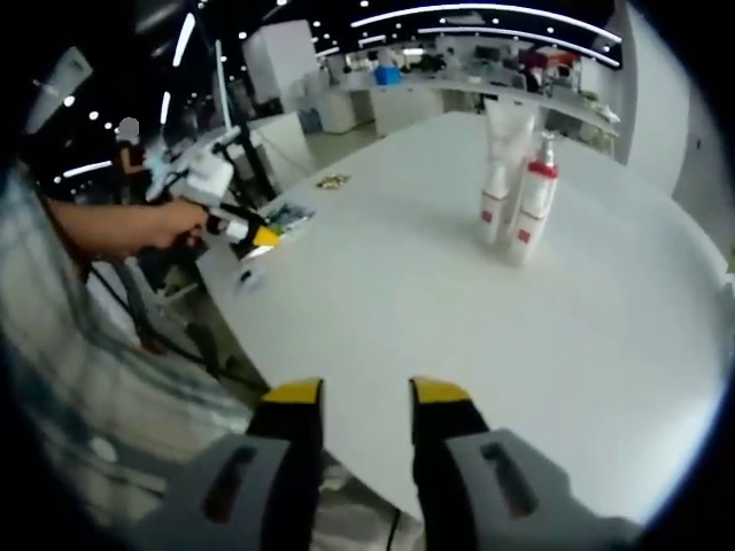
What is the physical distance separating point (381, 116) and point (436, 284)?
291.7cm

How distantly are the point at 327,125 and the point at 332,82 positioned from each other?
2.621 ft

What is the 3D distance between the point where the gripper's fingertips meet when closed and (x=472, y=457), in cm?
8.1

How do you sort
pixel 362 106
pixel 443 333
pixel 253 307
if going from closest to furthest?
pixel 443 333, pixel 253 307, pixel 362 106

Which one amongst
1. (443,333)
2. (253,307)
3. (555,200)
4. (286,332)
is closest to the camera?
(443,333)

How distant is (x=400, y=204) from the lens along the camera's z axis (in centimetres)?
40.4

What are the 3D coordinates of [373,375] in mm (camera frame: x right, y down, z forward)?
(6, 99, 216)

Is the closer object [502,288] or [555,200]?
[502,288]

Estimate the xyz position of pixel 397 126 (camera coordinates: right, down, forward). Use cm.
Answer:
(36.4, -172.7, 244.8)

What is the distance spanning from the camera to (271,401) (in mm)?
84

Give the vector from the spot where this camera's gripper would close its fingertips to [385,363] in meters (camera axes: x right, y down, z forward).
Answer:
(0.007, 0.033, 0.096)

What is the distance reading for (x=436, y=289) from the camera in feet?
0.895

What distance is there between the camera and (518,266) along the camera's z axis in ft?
0.890

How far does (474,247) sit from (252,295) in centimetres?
32.0

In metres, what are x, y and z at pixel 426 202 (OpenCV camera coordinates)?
(0.104, -0.123, 0.398)

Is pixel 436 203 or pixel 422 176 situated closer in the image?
pixel 436 203

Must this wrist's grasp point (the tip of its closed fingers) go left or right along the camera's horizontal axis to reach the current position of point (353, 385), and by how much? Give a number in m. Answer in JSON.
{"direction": "left", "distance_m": 0.025}

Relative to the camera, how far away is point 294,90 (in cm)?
309.2

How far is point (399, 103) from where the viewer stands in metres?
2.194

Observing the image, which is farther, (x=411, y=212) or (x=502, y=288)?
(x=411, y=212)

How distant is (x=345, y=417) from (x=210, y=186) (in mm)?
334

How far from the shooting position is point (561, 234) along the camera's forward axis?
0.297 metres

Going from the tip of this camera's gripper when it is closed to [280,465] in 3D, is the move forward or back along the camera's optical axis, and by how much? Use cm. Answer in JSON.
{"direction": "back", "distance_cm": 8.0}

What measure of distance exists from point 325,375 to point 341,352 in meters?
0.030

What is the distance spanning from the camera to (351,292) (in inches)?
11.48

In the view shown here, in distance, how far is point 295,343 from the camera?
25.3cm

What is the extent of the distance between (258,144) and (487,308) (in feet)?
6.274
